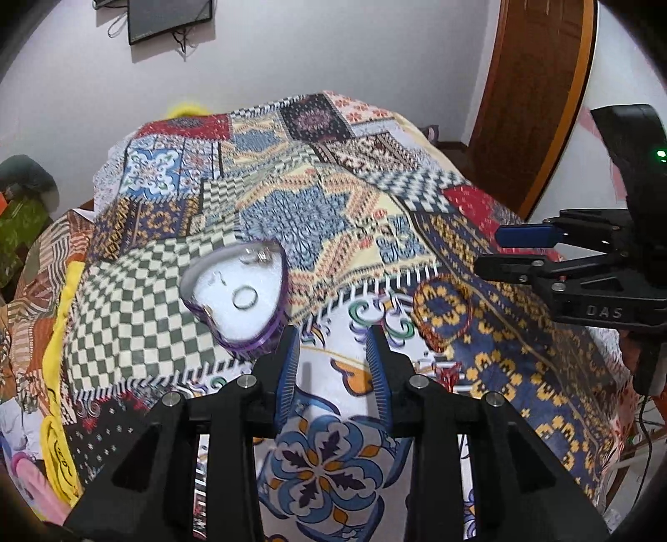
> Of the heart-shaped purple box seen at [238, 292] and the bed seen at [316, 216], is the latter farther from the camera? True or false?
true
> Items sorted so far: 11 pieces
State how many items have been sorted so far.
11 pieces
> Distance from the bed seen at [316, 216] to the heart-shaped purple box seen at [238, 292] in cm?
Roughly 12.2cm.
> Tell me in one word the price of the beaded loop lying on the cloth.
Unknown
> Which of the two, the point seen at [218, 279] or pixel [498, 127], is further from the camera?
The farther one is pixel [498, 127].
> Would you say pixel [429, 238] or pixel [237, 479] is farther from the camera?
My answer is pixel [429, 238].
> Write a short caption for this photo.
Jewelry on a patchwork-patterned bed
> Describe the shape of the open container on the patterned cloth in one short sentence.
It is shaped like a heart.
